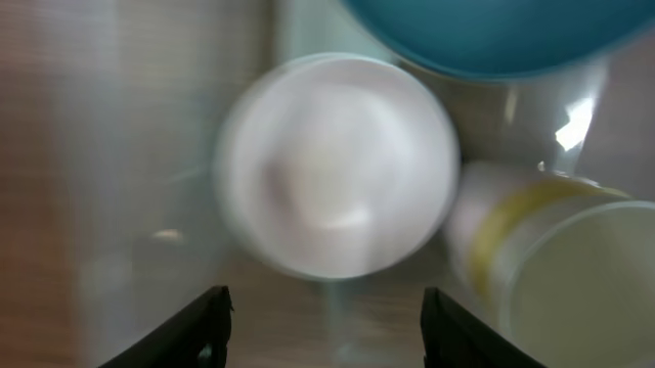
Moving the cream cup at (573, 267) toward the blurred white bowl at (338, 165): is that a move to the left or to the right in this view? Format: JSON
Answer: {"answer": "left"}
Does a forward translation of 9 mm leave the gripper's fingertips short of the point level with the cream cup at (573, 267)? Format: JSON
Answer: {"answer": true}
The blurred white bowl at (338, 165) stays put; to reach it, must the cream cup at (573, 267) move farther from the camera or closer to it? Format: JSON
Answer: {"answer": "farther"}
